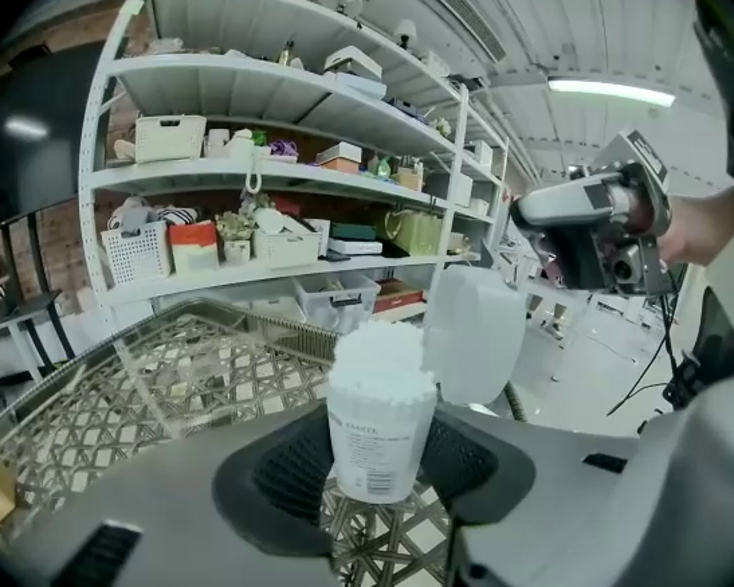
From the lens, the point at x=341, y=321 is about 43 inches away.
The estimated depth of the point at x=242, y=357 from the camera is 10 inches.
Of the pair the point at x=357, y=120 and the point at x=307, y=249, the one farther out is the point at x=357, y=120.
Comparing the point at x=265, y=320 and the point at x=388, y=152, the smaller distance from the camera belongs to the point at x=265, y=320.
